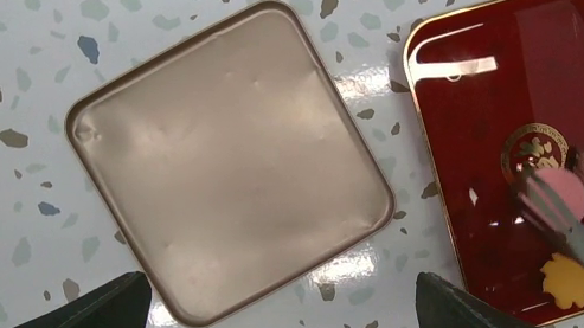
> Estimate the real-world distance between the red tray at (515, 76) and the tan square lid at (229, 160).
roughly 8.8 in
> Would you mind estimating how wide the tan square lid is?
roughly 7.3 in
